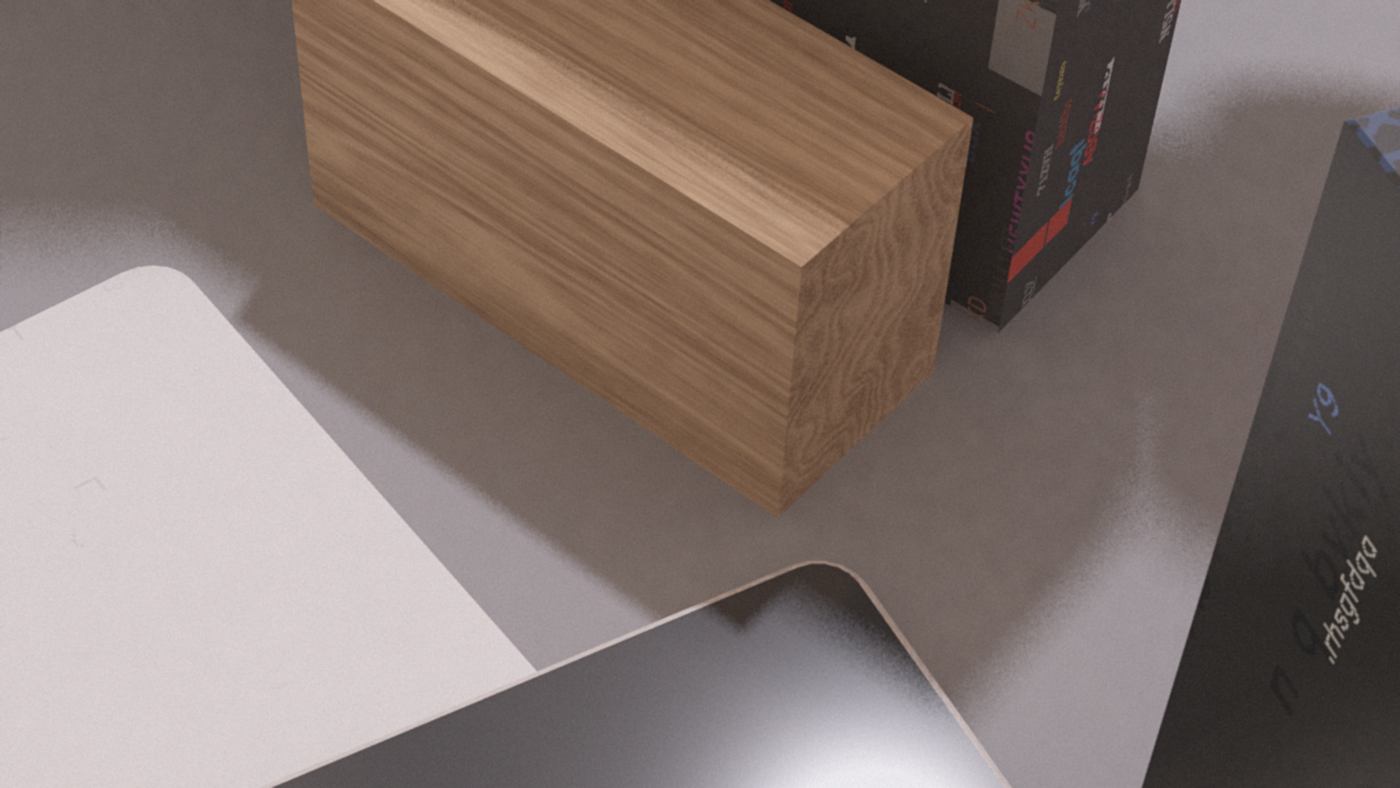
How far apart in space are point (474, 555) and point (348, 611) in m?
0.03

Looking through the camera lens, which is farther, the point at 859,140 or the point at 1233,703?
the point at 859,140

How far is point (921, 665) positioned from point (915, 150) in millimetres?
99

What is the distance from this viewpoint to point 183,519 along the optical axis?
1.734 feet

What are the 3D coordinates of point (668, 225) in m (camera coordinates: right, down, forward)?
(-0.006, -0.032, 0.499)

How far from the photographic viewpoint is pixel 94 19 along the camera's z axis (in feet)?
2.05

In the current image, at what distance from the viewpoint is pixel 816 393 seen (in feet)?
1.69

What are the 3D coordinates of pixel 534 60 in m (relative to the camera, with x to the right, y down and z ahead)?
(-0.032, -0.065, 0.511)

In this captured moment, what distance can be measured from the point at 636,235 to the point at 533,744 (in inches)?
3.94

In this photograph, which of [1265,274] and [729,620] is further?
[1265,274]

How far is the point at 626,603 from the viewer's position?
1.703 feet

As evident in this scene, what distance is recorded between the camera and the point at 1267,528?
1.197 feet

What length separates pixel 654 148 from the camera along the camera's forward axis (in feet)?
1.63

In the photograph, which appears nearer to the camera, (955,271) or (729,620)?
(729,620)

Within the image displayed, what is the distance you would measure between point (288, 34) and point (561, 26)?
128 millimetres

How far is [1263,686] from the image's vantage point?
37.9cm

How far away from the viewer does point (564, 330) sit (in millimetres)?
547

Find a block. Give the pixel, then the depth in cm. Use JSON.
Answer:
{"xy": [654, 205], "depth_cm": 49.8}
